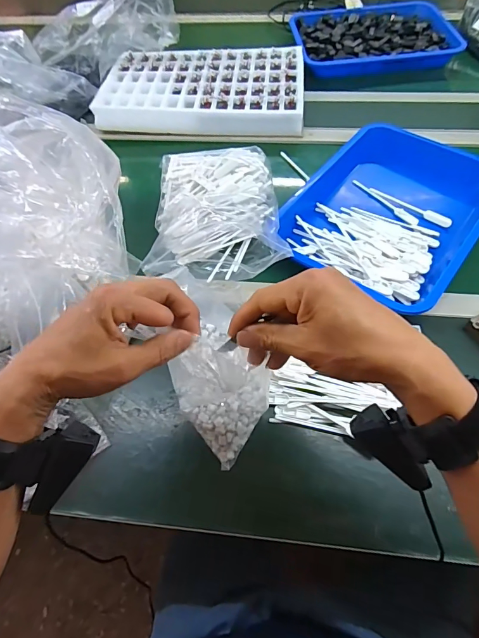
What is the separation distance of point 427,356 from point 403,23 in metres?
1.009

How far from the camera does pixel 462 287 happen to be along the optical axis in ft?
2.034

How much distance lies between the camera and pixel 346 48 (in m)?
0.868

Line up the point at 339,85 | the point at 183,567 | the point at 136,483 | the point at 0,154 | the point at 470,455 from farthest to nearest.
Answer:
the point at 339,85
the point at 183,567
the point at 136,483
the point at 0,154
the point at 470,455

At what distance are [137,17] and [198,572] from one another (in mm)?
1055

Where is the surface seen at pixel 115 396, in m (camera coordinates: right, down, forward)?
(-0.162, 0.102, 0.495)

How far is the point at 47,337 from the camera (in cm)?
27.9

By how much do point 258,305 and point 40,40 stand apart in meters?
0.998

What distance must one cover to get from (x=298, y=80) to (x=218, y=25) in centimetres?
45.8

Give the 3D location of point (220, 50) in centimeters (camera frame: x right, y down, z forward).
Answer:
(-4.2, -60.9, 85.7)

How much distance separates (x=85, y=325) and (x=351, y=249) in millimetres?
418

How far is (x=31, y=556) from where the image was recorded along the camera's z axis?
1038 millimetres

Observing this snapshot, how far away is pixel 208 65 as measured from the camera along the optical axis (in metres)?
0.828

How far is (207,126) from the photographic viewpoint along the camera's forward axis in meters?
0.755

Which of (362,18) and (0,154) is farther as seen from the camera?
(362,18)

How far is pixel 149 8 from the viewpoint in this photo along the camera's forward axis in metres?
0.813

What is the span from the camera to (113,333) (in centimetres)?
27.9

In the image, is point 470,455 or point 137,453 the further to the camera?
point 137,453

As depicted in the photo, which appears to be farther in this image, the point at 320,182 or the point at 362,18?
the point at 362,18

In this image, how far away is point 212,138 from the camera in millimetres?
770

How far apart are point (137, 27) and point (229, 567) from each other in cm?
104.7

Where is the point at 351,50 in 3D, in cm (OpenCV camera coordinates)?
(25.5, -61.3, 86.3)

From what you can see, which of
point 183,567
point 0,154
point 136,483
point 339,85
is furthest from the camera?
point 339,85
